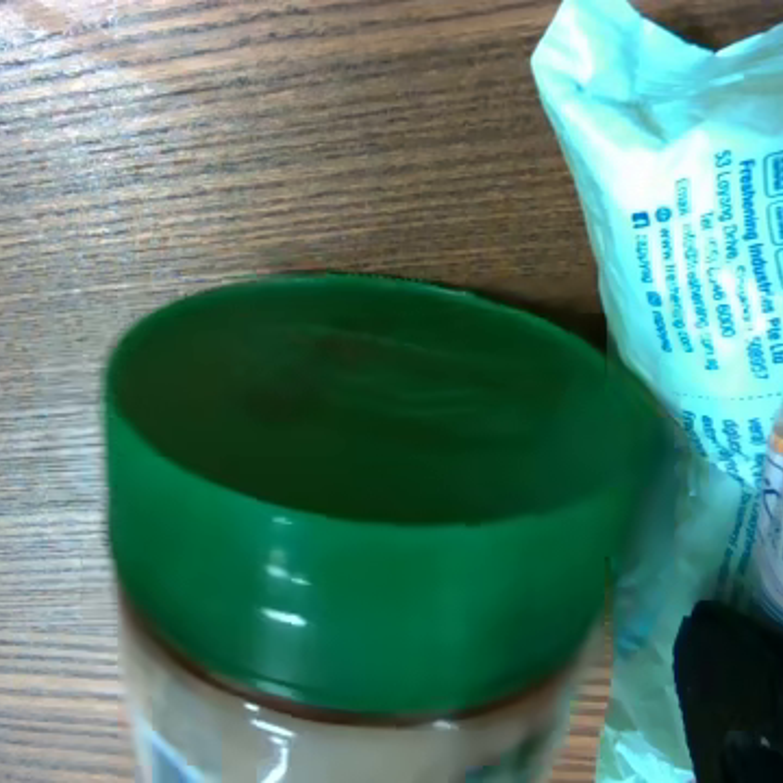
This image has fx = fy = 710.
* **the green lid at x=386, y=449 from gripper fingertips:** 3.0cm
